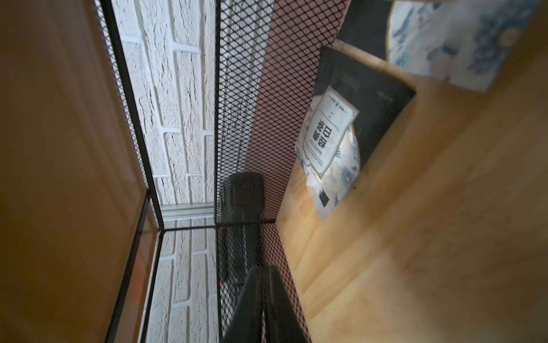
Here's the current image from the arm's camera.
### Estimate, in the real 3D scene, the distance from the surface at 100,64 to the surface at 197,138.
A) 18 centimetres
B) 12 centimetres
C) 37 centimetres
D) 26 centimetres
C

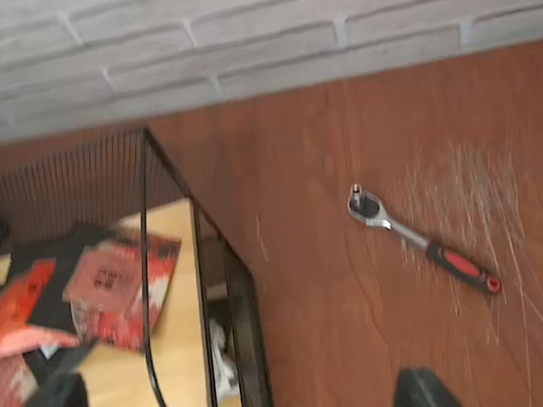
### Estimate, in the real 3D scene, the distance from the surface at 316,140 to the surface at 298,47.
A) 11 centimetres
B) 4 centimetres
C) 7 centimetres
A

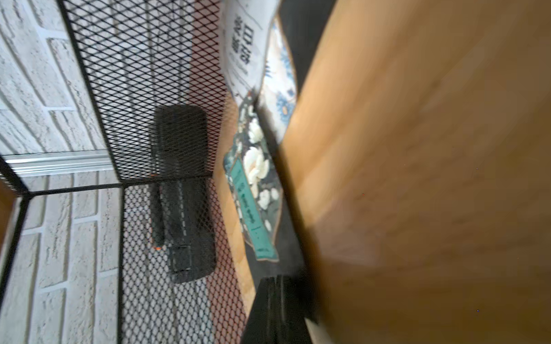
### Estimate, in the real 3D scene, the distance from the surface at 245,278 to the surface at 320,154.
A) 7 centimetres
B) 12 centimetres
B

